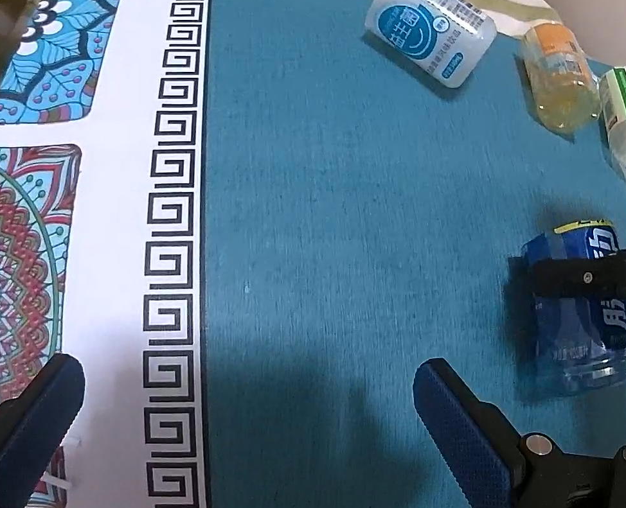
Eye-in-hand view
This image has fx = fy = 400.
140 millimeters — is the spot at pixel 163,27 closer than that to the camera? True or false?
False
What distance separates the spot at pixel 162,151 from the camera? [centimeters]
I'd say 18.3 centimeters.
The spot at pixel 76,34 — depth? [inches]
About 7.5 inches from the camera.
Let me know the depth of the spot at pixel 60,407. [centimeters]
Estimated at 8.2 centimeters.
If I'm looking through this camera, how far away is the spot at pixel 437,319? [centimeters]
About 19.4 centimeters from the camera.
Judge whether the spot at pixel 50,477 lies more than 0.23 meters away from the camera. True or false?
False
